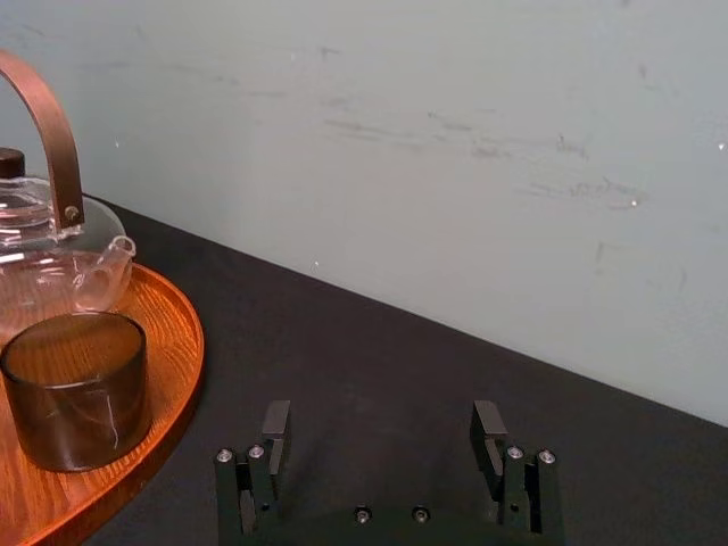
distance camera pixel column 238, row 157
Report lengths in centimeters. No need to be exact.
About 47 cm

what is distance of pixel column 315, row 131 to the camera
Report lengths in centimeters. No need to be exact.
About 43 cm

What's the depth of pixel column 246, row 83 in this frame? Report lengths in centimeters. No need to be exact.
About 44 cm

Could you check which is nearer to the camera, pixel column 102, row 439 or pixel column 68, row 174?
Pixel column 102, row 439

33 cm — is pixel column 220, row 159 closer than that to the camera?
No

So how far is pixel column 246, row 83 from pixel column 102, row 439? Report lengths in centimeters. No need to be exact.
About 35 cm

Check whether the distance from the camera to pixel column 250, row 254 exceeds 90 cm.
No

